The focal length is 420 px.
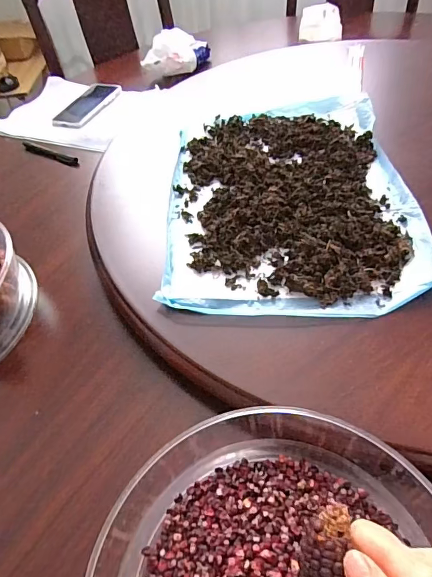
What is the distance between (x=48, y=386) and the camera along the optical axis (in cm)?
44.2

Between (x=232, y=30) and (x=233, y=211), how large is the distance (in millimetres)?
1530

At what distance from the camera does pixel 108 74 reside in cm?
112.2

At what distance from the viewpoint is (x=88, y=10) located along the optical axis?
39.98 inches

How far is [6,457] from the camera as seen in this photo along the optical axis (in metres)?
0.396

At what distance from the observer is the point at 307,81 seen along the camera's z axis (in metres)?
0.740

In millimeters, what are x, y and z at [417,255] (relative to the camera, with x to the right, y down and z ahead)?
(220, -36, 455)

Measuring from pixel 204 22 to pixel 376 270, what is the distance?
1644mm

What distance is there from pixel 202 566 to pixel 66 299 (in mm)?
336

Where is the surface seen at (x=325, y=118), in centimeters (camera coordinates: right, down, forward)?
(17.6, -27.2, 66.7)

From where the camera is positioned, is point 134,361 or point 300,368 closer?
point 300,368

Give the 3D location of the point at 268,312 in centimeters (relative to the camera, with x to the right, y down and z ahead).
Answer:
(5.4, 2.5, 43.1)

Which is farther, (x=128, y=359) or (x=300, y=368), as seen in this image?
(x=128, y=359)

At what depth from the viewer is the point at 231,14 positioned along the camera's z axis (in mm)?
1671

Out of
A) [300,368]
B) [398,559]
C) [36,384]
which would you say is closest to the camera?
[398,559]

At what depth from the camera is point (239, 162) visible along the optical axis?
0.575 m

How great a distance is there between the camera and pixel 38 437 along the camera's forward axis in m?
0.407

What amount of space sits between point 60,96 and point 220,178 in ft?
1.612

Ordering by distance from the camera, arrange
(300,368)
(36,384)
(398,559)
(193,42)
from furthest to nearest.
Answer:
(193,42) → (36,384) → (300,368) → (398,559)

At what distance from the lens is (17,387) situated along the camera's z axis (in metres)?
0.450

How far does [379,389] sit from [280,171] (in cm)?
32.1

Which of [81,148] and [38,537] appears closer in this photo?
[38,537]

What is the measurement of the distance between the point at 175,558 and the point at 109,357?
20.9 centimetres
